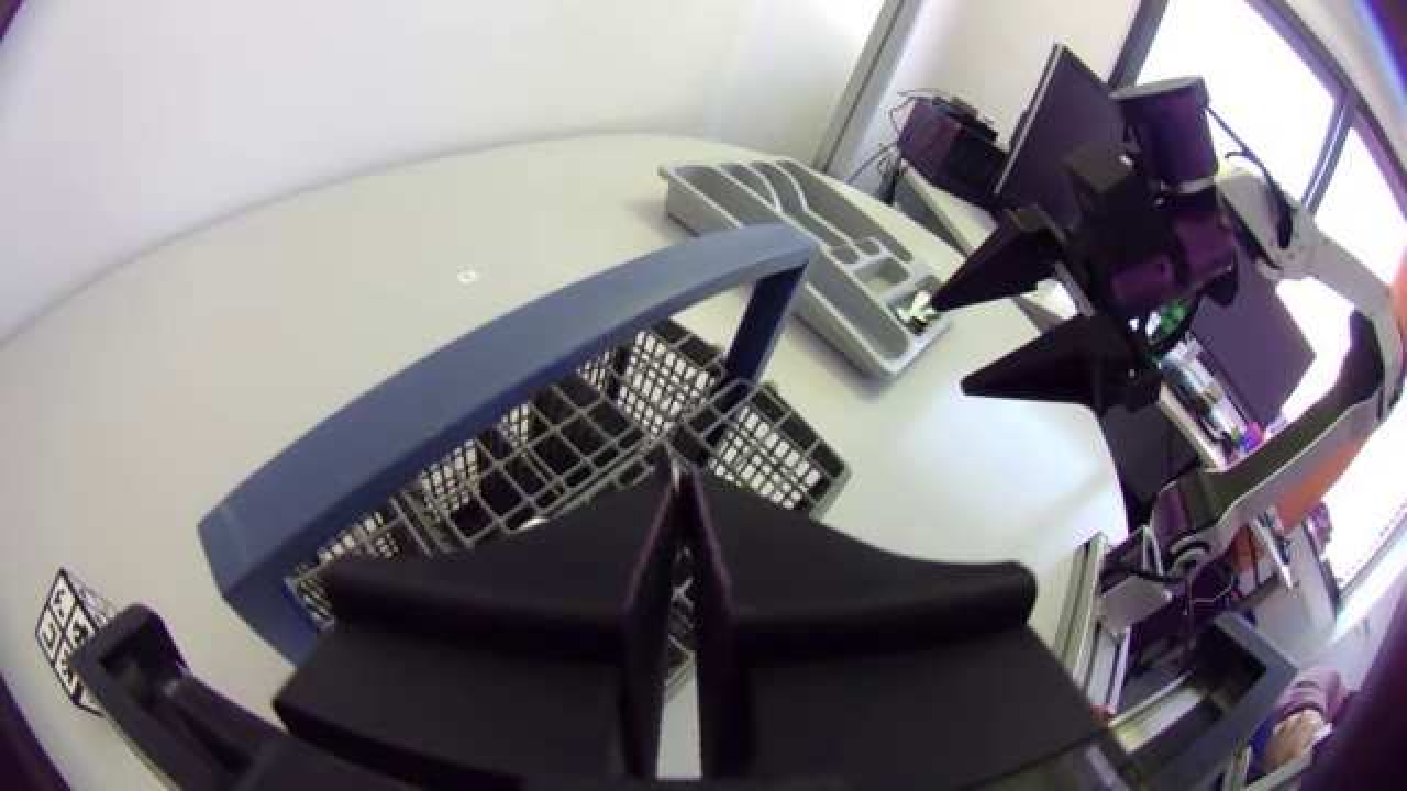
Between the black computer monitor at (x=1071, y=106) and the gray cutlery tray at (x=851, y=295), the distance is 38.6 in.
